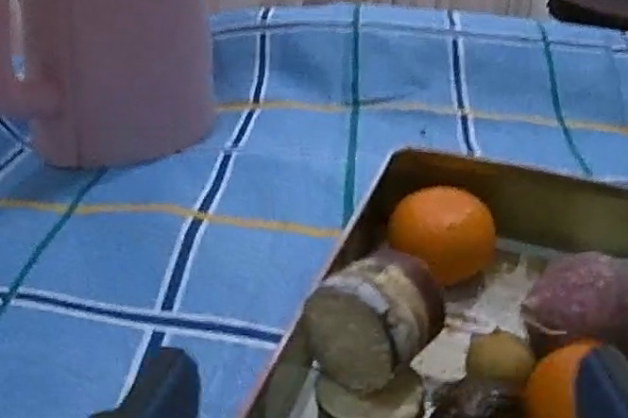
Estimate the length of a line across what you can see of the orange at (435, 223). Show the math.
Physical size ≈ 4.7 cm
Opposite edges: (402, 198), (489, 263)
Size in the image = √((489 − 402)² + (263 − 198)²) = 109 px
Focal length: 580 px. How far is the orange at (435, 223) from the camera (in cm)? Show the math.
Distance from the camera = focal length × physical size / size in the image = 580 × 4.7 / 109 = 25.0 cm
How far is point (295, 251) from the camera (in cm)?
26.8
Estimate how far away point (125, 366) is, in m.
0.196
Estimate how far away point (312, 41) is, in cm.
44.2
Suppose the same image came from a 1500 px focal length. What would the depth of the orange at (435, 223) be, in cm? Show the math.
Distance from the camera = focal length × physical size / size in the image = 1500 × 4.7 / 109 = 64.7 cm
